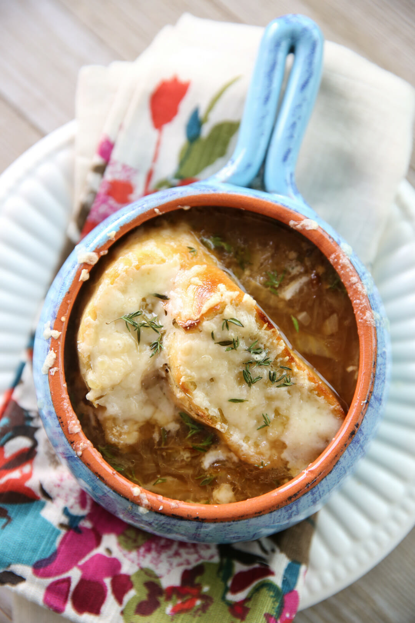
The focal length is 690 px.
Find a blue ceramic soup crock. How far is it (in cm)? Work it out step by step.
Position in the image: (280, 205)
Opposite edges: (179, 538), (302, 19)
Span in the image = √((302 − 179)² + (538 − 19)²) = 533 px
True span ≈ 19.6 cm
Depth = focal length × true span / span in the image = 690 × 19.6 / 533 = 25.4 cm
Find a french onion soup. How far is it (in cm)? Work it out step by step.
Position in the image: (212, 353)
Opposite edges: (135, 481), (289, 229)
Span in the image = √((289 − 135)² + (481 − 229)²) = 295 px
True span ≈ 10.8 cm
Depth = focal length × true span / span in the image = 690 × 10.8 / 295 = 25.3 cm
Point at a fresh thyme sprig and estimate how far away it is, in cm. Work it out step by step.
Position in the image: (139, 325)
Opposite edges: (107, 322), (162, 326)
Span in the image = √((162 − 107)² + (326 − 322)²) = 55 px
True span ≈ 2.0 cm
Depth = focal length × true span / span in the image = 690 × 2.0 / 55 = 25.1 cm
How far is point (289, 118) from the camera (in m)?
0.276
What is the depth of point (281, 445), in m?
0.252
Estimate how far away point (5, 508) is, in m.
0.293
